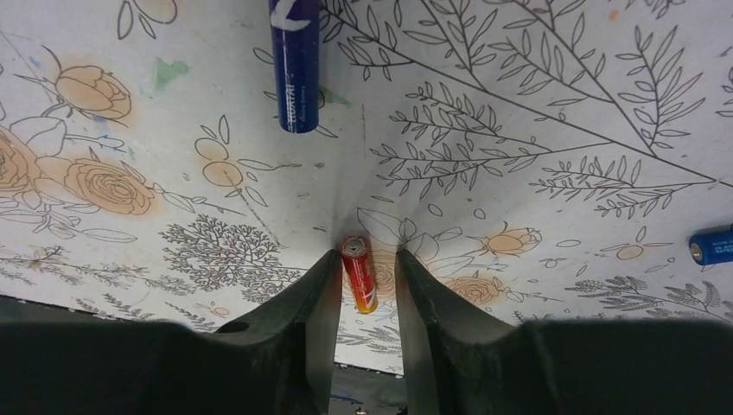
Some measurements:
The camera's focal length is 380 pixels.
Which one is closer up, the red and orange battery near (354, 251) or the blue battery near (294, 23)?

The nearer one is the blue battery.

